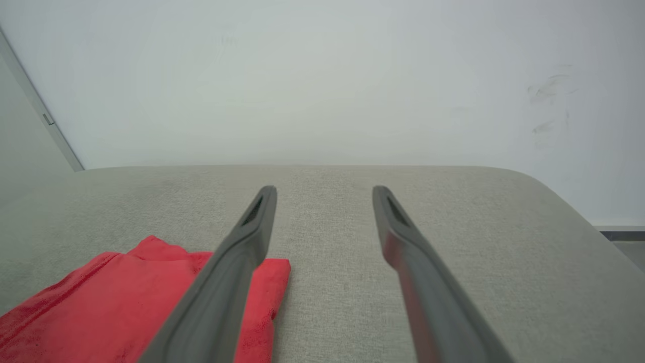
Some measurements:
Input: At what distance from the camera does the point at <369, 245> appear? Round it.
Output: The point at <369, 245> sits about 31 centimetres away.
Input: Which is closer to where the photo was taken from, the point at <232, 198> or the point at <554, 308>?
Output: The point at <554, 308> is nearer.
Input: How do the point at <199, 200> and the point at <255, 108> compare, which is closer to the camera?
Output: The point at <199, 200> is nearer.
